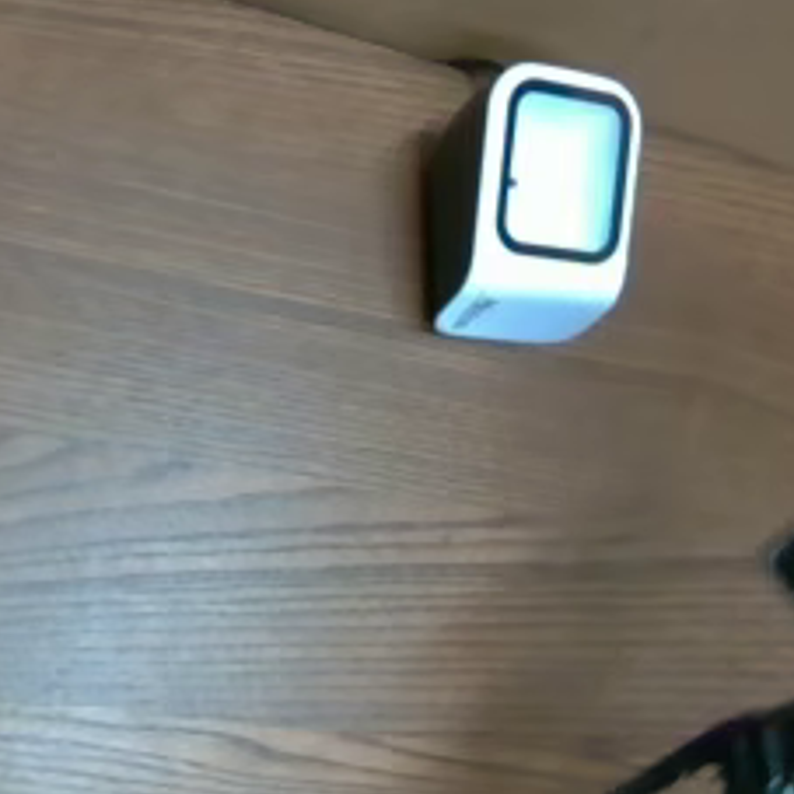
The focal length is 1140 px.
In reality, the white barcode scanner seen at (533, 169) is 10.3 cm wide.
